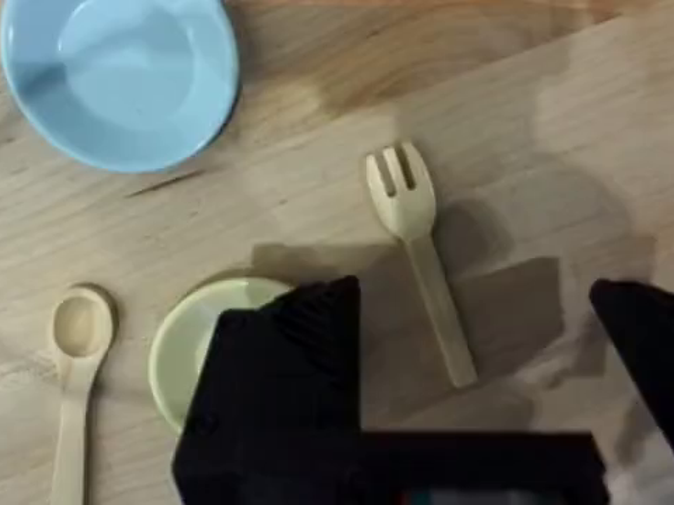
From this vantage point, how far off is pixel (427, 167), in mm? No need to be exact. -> 212
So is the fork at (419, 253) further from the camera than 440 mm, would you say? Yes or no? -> No
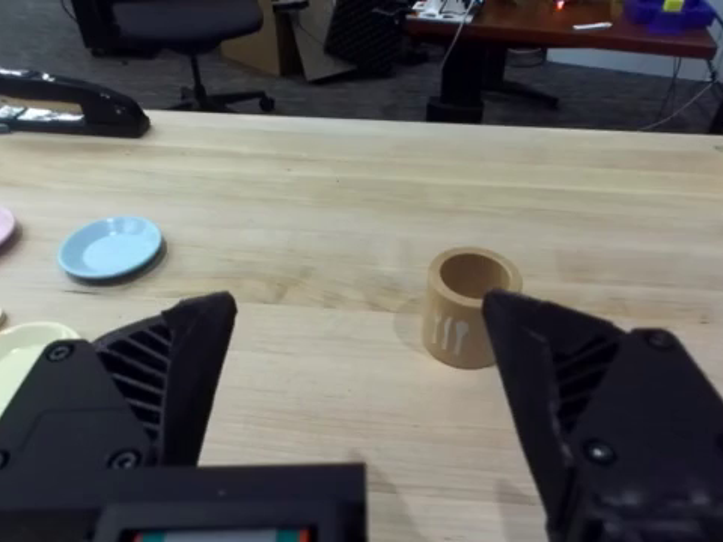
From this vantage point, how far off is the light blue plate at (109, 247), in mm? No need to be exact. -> 448
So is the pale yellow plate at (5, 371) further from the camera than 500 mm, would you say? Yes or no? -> No
